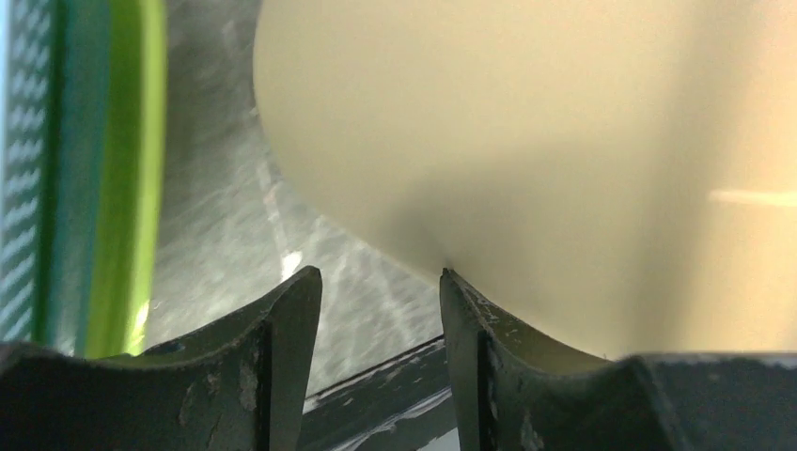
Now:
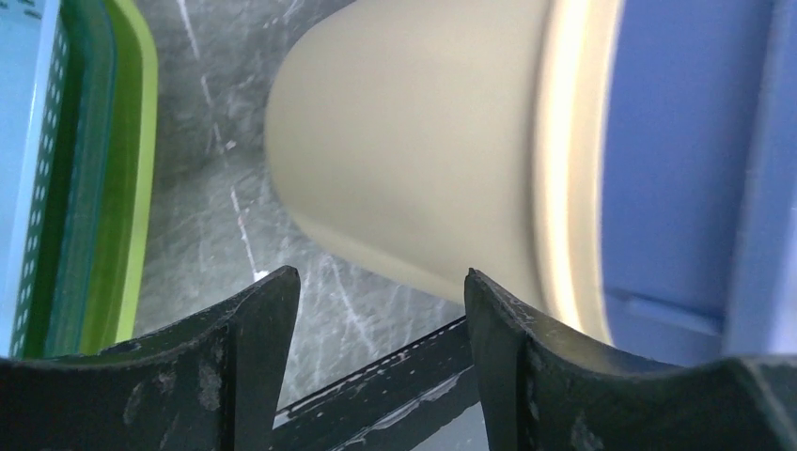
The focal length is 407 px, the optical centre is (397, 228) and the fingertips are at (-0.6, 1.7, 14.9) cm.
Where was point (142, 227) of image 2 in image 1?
[154, 208]
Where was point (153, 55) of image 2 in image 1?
[156, 4]
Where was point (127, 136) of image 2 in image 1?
[131, 103]
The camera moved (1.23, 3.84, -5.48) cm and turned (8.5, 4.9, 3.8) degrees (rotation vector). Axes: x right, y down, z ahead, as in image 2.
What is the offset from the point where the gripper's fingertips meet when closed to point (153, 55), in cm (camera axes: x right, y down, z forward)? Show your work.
Match in image 1: (156, 4)
Lens distortion: small
With the camera's turn undone = (156, 4) rotated by (-8.5, -4.9, -3.8) degrees = (112, 84)
Parallax in x = 112 - 153 = -41 px
Pixels from centre = 112 - 397 = -285 px
Depth = (focal length × move right - pixels from centre × move ahead) / parallax = (407 × 1.23 - (-285) × (-5.48)) / (-41) = (500.61 - 1561.8) / (-41) = -1061.19 / (-41) = 25.9 cm
Right of the camera ≈ -15.7 cm
Down from the camera ≈ -11.1 cm
Offset = (right, down, depth) - fingertips = (-15.7, -11.1, 25.9) - (-0.6, 1.7, 14.9) = (-15.1, -12.8, 11.0) cm
If I closed now, would that point be between the fingertips? no
